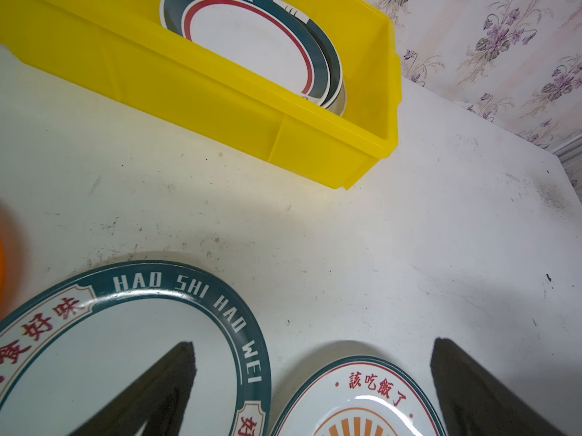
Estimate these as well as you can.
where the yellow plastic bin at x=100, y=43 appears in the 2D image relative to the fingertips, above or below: above
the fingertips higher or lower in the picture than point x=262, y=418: higher
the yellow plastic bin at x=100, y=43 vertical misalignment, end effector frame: 0.114 m up
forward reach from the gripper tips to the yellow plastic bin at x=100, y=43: 0.164 m
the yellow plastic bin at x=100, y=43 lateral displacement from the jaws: 0.162 m left
